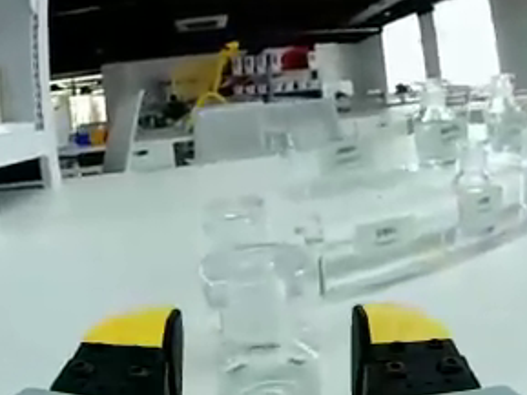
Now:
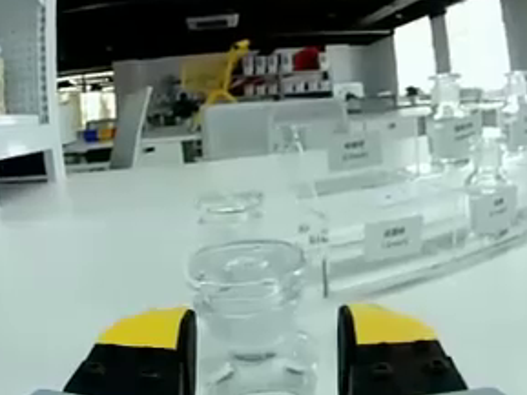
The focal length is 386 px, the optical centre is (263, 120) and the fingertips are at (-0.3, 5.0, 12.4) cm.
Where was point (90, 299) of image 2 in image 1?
[89, 300]
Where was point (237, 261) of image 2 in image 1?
[249, 263]
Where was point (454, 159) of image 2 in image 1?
[442, 160]
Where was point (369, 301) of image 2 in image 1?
[370, 298]
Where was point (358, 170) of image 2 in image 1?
[350, 172]
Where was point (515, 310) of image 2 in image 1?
[501, 303]
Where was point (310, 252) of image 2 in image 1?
[308, 252]
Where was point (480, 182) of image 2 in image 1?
[467, 182]
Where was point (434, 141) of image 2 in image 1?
[422, 142]
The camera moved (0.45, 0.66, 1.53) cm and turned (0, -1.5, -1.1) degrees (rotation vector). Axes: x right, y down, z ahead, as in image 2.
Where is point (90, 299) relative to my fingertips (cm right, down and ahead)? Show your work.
Match in image 1: (89, 300)
Lens distortion: too large to triangulate
Depth by eye: about 25.9 cm
Right of the camera: about -13.7 cm
Down from the camera: about 14.1 cm
Offset = (right, down, depth) - fingertips = (-13.7, 14.1, 25.9) - (-0.3, 5.0, 12.4) = (-13.4, 9.1, 13.5) cm
Between the fingers? no
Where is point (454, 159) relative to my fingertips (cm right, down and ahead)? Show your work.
Match in image 1: (442, 160)
Lens distortion: too large to triangulate
Depth by eye: about 31.1 cm
Right of the camera: about 16.9 cm
Down from the camera: about 3.4 cm
Offset = (right, down, depth) - fingertips = (16.9, 3.4, 31.1) - (-0.3, 5.0, 12.4) = (17.2, -1.6, 18.7) cm
Between the fingers? no
